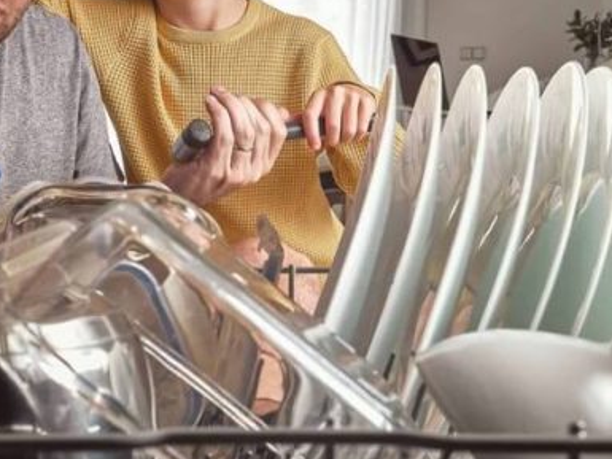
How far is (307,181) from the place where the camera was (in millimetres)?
938

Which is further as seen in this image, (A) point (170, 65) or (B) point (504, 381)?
(A) point (170, 65)

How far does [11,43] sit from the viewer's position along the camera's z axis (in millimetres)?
880

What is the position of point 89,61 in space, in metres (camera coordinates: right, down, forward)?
(-0.26, -0.20, 1.00)

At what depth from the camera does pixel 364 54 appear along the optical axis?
4.78 metres

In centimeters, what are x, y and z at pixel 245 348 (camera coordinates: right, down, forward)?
(-2, 4, 28)

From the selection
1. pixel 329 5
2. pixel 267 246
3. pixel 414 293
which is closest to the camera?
pixel 414 293

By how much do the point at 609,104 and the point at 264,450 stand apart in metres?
0.23

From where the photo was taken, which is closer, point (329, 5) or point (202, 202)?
point (202, 202)

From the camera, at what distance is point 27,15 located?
94 cm

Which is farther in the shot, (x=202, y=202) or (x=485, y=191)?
(x=202, y=202)

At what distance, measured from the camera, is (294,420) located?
0.75 feet

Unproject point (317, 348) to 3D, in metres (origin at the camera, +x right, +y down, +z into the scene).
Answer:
(0.00, 0.03, 0.22)

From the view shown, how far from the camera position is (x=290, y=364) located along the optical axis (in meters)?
0.22

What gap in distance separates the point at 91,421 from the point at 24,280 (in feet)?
0.15

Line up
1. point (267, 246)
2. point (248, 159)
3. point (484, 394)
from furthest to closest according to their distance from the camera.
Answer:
1. point (248, 159)
2. point (267, 246)
3. point (484, 394)

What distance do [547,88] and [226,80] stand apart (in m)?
0.62

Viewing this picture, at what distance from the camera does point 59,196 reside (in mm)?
302

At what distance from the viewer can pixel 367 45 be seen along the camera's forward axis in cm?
476

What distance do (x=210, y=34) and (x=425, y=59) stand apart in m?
0.29

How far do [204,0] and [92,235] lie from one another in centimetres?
85

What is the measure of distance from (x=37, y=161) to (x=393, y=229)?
598mm

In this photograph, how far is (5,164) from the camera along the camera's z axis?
2.79ft
